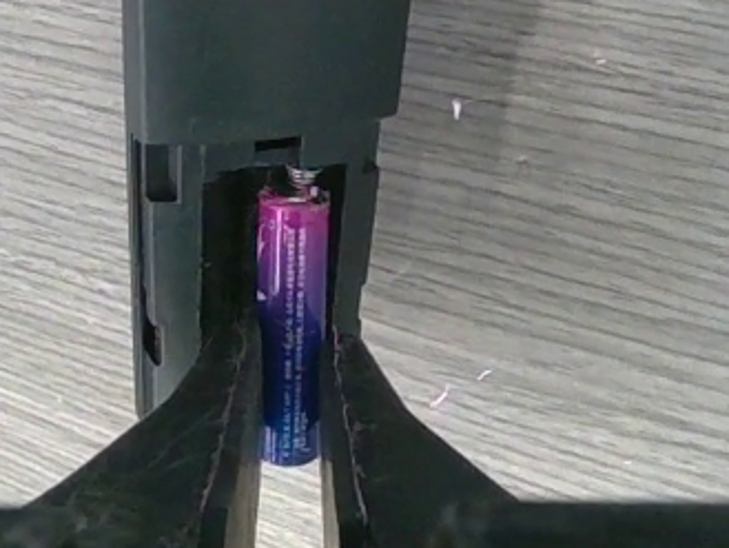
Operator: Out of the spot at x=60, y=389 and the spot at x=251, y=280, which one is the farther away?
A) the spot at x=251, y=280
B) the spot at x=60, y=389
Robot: B
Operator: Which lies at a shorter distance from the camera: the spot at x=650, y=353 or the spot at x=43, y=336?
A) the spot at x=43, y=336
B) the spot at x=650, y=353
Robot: B
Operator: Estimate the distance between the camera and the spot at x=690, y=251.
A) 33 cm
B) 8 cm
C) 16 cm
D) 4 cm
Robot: C
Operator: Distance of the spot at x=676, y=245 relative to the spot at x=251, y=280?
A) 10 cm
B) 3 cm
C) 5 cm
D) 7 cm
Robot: D
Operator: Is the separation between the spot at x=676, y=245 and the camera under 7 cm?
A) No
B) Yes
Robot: A
